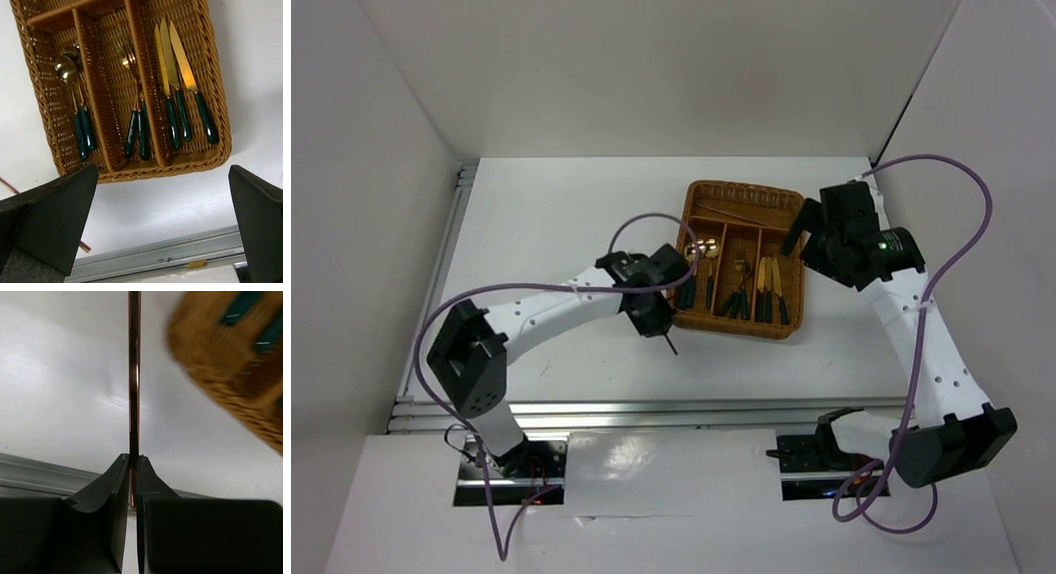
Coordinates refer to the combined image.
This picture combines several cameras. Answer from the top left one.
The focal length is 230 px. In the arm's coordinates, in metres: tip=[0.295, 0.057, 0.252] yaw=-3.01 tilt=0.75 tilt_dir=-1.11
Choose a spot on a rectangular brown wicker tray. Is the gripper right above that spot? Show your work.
Rectangular brown wicker tray: at (171, 163)
Going straight down, the gripper lands at: (208, 129)
Offset right in the image ≈ -0.050 m
Offset up in the image ≈ -0.048 m
Image right, in the arm's axes = (cos(yaw), sin(yaw)) = (cos(-3.01), sin(-3.01)) = (-0.991, -0.131)
Image up, in the arm's axes = (-sin(yaw), cos(yaw)) = (0.131, -0.991)
Move = offset right · image right + offset up · image up = -0.050 · (-0.991, -0.131) + (-0.048) · (0.131, -0.991) = (0.043, 0.054) m
Goal = tip + move = (0.295, 0.057) + (0.043, 0.054) = (0.338, 0.111) m
Length of the move = √(0.043² + 0.054²) = 0.069 m
Lined up (within 0.02 m)? 0.069 ≥ 0.02, so no
